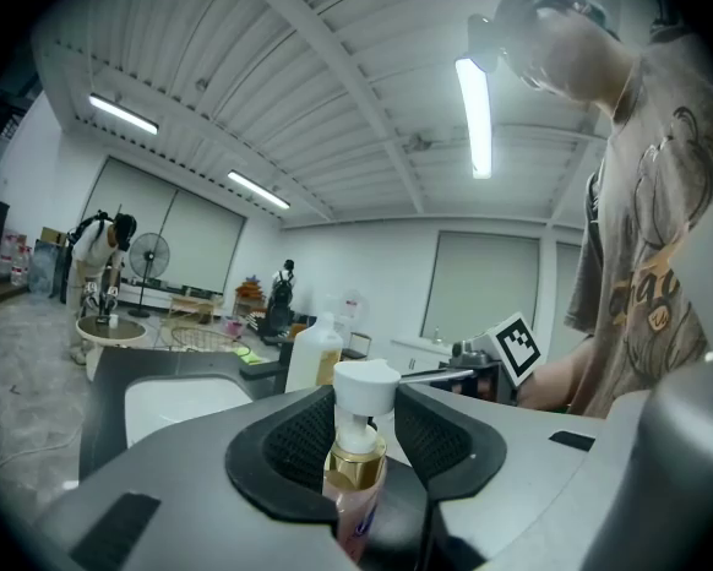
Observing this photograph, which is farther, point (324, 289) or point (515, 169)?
point (324, 289)

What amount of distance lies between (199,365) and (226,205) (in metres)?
4.599

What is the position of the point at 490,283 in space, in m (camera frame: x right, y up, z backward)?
(1.984, 0.050, -2.401)

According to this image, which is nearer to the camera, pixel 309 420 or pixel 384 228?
pixel 309 420

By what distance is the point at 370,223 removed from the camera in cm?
361.8

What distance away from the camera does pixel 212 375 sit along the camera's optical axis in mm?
437

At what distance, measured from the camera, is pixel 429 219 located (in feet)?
10.126

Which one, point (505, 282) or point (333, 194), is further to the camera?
point (333, 194)

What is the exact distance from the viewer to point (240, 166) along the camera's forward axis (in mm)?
2711

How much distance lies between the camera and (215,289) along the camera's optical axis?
377.9cm

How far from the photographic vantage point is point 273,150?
230.8cm

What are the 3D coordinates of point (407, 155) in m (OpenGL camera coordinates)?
(0.608, 1.603, -1.989)

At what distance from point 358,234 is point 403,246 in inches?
38.98

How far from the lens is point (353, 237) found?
3724 millimetres

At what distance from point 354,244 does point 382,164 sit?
5.371 feet

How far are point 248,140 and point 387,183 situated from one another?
2171 millimetres

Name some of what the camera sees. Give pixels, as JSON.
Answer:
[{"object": "small pump bottle", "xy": [358, 474]}]

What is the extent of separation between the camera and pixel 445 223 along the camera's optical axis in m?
2.939
